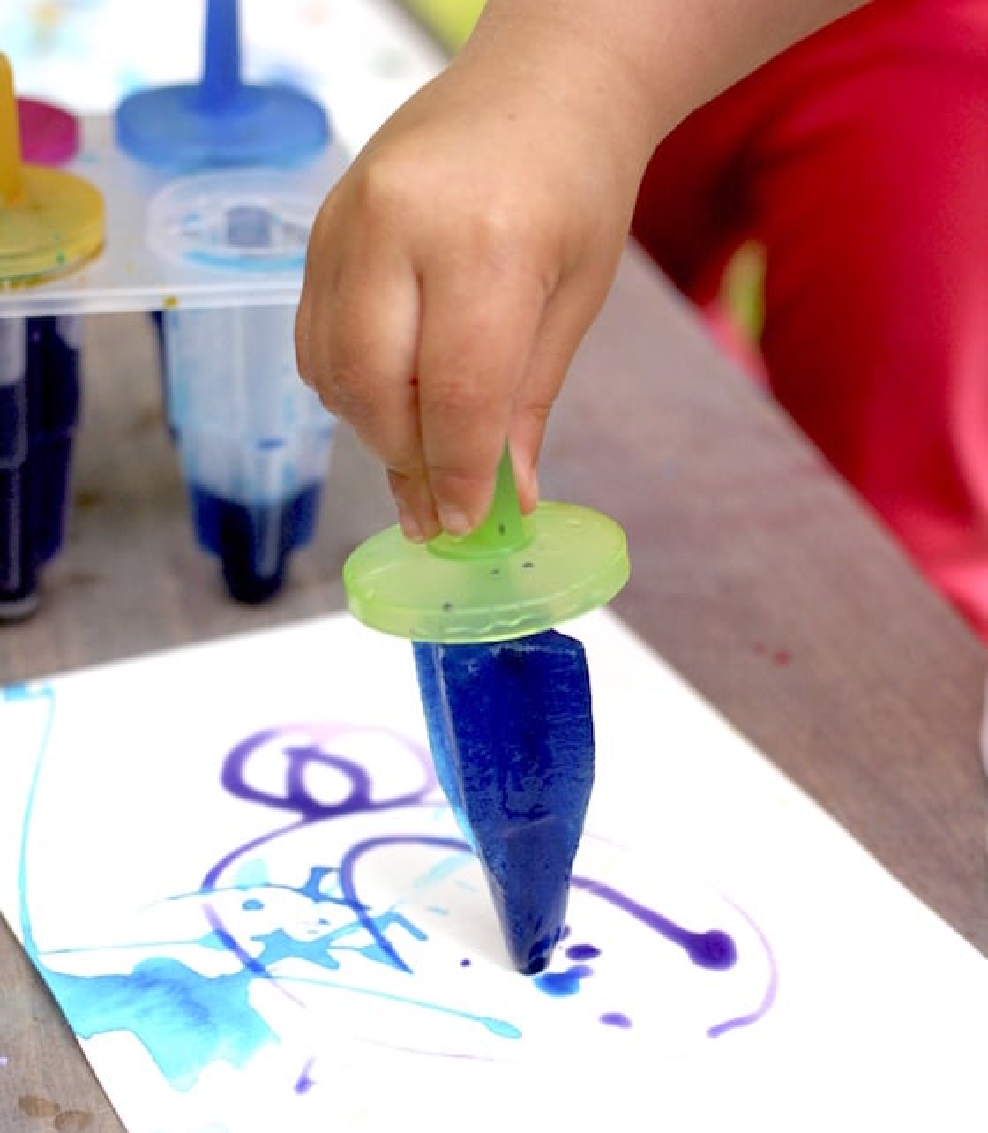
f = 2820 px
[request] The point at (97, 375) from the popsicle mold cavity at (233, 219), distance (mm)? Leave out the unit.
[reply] 117
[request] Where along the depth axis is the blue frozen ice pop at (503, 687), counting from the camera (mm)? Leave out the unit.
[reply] 563
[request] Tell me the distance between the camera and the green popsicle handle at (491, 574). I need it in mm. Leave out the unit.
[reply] 547
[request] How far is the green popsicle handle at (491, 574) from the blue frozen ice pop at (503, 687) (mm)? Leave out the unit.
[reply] 28
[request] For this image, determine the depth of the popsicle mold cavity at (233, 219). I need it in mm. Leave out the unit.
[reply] 681
